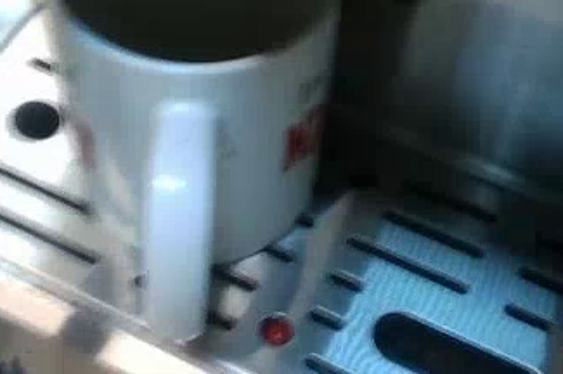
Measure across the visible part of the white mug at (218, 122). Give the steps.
True size ≈ 7.4 cm
Endpoints: (70, 101), (317, 136)
Size in the image = sqrt((317 - 70)^2 + (136 - 101)^2) = 249 px
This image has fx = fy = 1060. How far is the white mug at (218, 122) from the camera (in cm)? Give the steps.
Depth = focal length * true size / size in the image = 1060 * 7.4 / 249 = 31.5 cm
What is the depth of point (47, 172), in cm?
36.2
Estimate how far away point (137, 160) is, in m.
0.298
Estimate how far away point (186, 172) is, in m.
0.266
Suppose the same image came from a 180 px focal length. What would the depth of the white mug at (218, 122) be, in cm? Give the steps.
Depth = focal length * true size / size in the image = 180 * 7.4 / 249 = 5.3 cm
